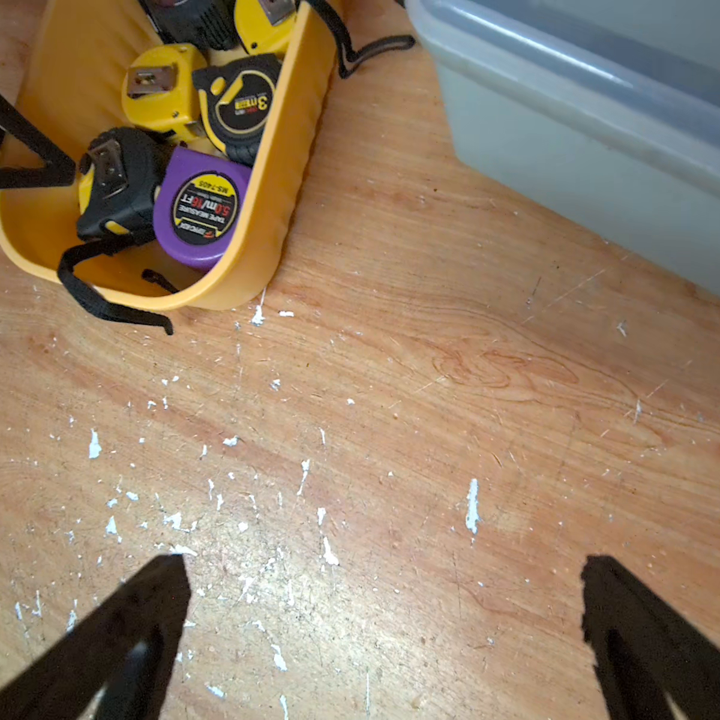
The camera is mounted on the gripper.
To line the hand up with the trailing black strap near [107, 311], how far left or right, and how far up or down? Roughly is fine.
156 mm left and 8 mm up to line up with the trailing black strap near [107, 311].
How far ahead, along the approach direction, is the trailing black strap near [107, 311] from the gripper fingers? Roughly is fine.
Approximately 141 mm.
Do you need to move left to be aligned with the grey case near [700, 186]? Write 1 for yes and 0 for no.
0
If the hand keeps moving straight where it points, how far until the fingertips are level with the grey case near [700, 186]? Roughly is fine.
That'd be 84 mm.
